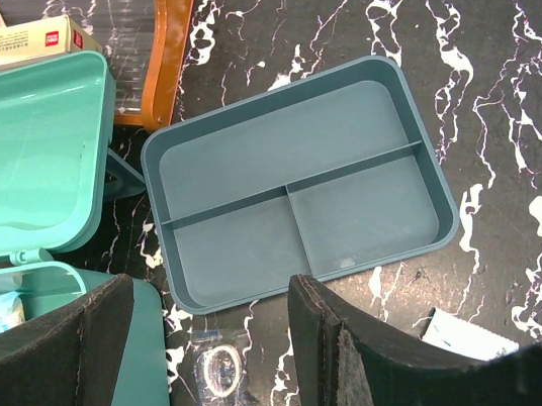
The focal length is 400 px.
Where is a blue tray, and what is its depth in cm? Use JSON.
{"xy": [312, 177], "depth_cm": 30.7}
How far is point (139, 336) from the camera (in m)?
0.28
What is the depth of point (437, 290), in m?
0.29
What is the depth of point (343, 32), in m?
0.34
